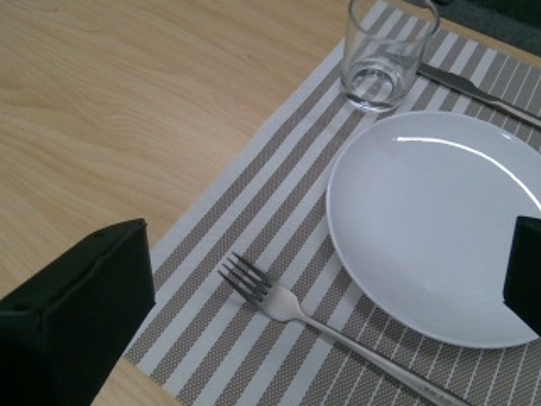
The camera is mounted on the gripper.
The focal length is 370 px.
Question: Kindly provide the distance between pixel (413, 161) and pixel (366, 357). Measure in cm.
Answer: 16.9 cm

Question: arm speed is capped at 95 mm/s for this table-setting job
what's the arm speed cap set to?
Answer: 95 mm/s

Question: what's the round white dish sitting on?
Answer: it's on a striped placemat on the table.

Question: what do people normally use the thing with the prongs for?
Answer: it's a fork, used for picking up and eating food.

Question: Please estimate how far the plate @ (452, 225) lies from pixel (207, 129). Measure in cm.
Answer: 22.8 cm

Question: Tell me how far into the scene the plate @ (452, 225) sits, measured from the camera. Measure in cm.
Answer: 28.7 cm

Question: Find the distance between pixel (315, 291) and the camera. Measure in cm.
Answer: 26.8 cm

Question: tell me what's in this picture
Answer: a place setting with a white plate, a fork, a knife and a clear glass on a striped grey and white placemat, on a light wooden table, with dark gripper fingers at the edges.

